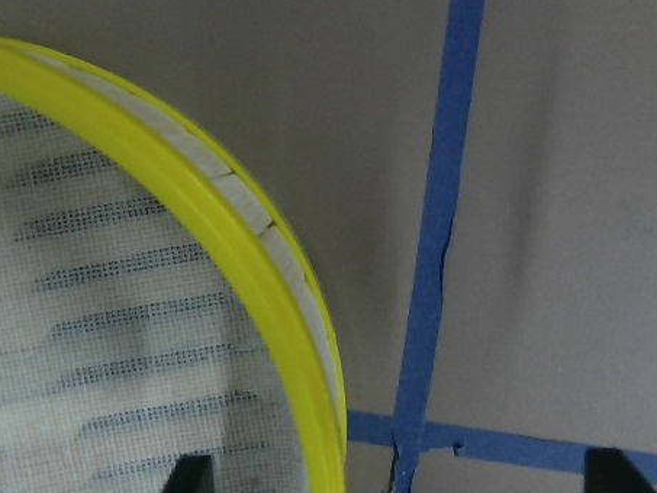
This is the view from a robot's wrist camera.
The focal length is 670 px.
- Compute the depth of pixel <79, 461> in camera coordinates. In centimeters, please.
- about 18.9 centimeters
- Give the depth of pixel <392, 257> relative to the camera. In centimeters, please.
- about 20.1 centimeters
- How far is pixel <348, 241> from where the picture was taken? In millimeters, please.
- about 201 millimeters
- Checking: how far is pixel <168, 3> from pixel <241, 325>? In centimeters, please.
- about 9.4 centimeters
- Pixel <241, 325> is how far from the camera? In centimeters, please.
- about 18.1 centimeters
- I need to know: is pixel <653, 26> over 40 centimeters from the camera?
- no
